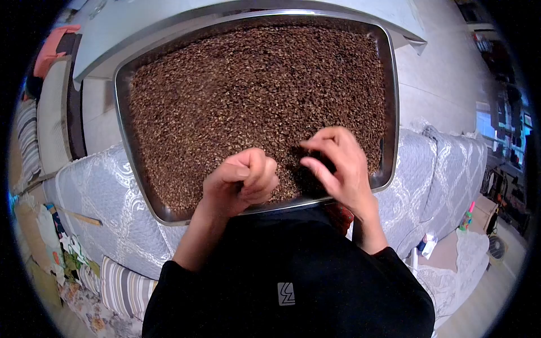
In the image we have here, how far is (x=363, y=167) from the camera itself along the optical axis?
0.792 feet

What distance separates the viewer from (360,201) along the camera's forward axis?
243mm

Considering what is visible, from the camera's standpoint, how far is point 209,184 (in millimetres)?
206

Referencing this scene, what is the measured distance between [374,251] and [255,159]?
29.5cm

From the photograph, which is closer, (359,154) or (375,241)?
(359,154)

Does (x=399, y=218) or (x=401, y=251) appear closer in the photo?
(x=399, y=218)

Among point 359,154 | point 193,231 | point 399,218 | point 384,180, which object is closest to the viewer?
point 359,154

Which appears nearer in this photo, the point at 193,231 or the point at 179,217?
the point at 193,231

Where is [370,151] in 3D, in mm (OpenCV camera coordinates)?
(228, -51, 355)

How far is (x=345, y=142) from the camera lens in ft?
0.782

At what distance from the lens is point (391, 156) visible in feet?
1.112

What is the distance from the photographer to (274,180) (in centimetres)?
22.9

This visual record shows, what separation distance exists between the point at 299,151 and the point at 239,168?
0.155 m

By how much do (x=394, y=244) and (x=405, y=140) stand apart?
446mm

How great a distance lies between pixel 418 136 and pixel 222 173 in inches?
27.26

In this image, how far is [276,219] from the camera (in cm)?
34.9

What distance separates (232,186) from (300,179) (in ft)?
0.595

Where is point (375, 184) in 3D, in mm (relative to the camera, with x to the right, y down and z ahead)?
(246, 27, 362)

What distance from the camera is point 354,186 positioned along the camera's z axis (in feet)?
0.765

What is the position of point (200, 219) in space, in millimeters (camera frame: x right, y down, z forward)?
(-119, 76, 264)

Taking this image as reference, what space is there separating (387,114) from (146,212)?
0.755 metres

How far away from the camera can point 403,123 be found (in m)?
0.712

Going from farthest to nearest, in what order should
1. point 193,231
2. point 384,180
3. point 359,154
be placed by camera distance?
point 384,180 > point 193,231 > point 359,154
